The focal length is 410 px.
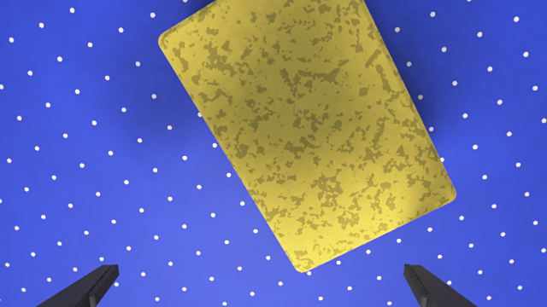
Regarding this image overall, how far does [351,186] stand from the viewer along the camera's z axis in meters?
0.15

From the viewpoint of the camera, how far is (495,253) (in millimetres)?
196

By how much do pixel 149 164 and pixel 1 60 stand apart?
3.11 inches

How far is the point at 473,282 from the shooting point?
0.20 meters

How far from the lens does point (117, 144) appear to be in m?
0.19

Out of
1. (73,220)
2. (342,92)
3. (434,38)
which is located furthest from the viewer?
(73,220)

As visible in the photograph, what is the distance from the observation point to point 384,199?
0.487 ft

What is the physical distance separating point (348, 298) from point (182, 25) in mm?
152

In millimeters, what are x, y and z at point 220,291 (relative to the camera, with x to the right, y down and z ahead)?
(-27, 70, 206)

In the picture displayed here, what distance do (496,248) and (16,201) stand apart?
233 mm

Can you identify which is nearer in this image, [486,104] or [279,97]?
[279,97]

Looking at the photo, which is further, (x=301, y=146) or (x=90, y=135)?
(x=90, y=135)

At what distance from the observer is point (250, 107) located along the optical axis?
0.14 meters

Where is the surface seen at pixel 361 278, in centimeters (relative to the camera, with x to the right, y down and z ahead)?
(4.4, 6.2, 20.2)

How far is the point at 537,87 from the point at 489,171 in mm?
41

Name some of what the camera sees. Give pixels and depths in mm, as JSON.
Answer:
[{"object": "sponge", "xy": [310, 119], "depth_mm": 142}]

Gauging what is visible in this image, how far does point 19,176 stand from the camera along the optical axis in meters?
0.19

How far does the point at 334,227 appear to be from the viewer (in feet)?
0.50
